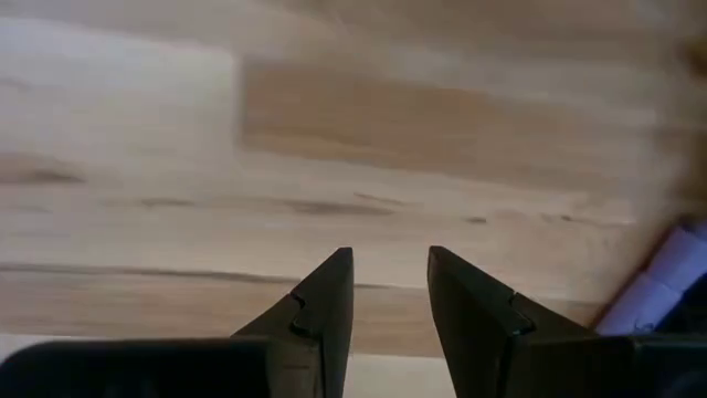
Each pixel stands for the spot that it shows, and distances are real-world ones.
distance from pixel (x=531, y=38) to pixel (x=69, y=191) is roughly 176 mm
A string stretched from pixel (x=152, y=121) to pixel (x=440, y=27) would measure 103 mm.
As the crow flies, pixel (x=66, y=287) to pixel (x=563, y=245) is 221 mm.
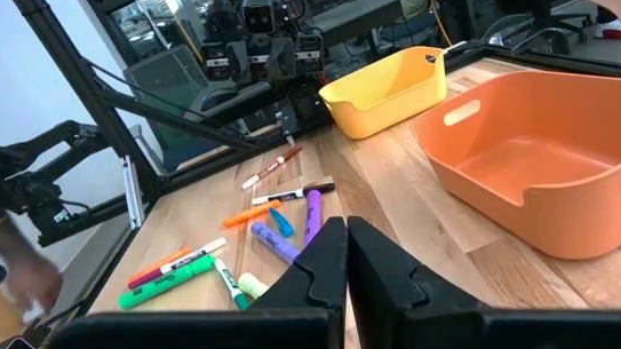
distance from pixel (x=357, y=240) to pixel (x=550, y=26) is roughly 3250 mm
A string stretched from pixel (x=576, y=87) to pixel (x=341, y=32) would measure 796 mm.
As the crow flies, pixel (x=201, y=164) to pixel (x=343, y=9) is 825 mm.
